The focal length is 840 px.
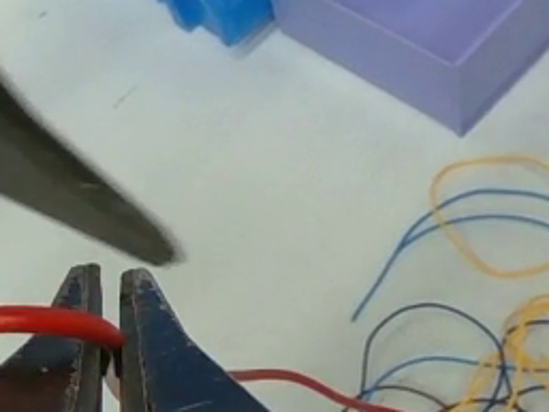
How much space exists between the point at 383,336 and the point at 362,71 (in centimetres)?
18.9

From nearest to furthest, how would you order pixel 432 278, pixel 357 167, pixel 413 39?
pixel 432 278
pixel 357 167
pixel 413 39

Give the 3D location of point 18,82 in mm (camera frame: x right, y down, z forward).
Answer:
(-214, -104, 675)

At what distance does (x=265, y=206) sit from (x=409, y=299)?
0.113 meters

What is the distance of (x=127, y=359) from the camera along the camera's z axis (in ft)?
0.329

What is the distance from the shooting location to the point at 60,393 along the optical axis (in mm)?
86

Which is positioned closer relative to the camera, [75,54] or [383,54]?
[383,54]

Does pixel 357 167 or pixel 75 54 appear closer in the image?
pixel 357 167

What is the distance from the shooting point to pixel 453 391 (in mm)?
480

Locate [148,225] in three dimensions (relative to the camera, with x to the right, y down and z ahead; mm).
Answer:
(-27, 4, 178)

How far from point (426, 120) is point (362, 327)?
0.150m

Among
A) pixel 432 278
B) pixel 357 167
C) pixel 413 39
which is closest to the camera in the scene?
pixel 432 278

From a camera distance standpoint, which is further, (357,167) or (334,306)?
(357,167)

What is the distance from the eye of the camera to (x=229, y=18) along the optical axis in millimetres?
596

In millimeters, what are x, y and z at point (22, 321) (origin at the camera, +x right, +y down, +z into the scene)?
(-32, 15, 103)

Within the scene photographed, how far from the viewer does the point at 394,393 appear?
48.6 cm

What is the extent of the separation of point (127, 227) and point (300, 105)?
43.5 cm

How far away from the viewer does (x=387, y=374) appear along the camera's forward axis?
1.614ft

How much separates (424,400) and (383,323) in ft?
0.164

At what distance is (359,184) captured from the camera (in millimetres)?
560

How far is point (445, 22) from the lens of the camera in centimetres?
60.6

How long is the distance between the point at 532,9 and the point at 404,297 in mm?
188

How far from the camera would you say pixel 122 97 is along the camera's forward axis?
2.107ft
